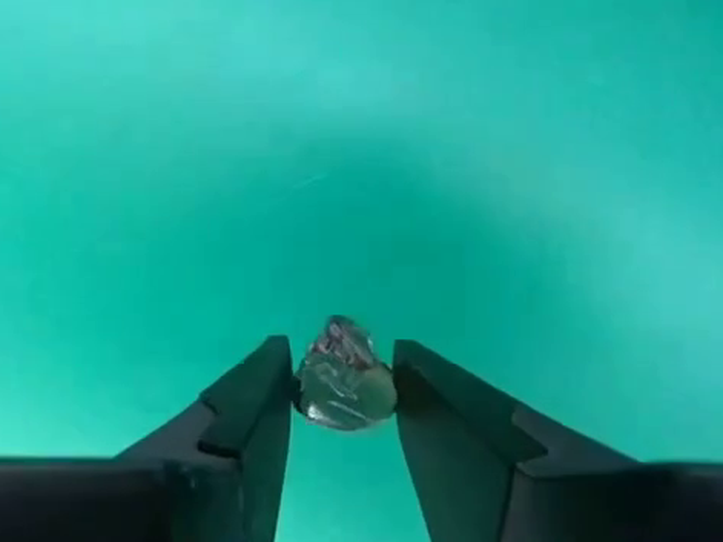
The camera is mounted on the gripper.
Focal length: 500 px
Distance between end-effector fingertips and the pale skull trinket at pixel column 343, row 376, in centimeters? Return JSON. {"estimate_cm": 1.8}
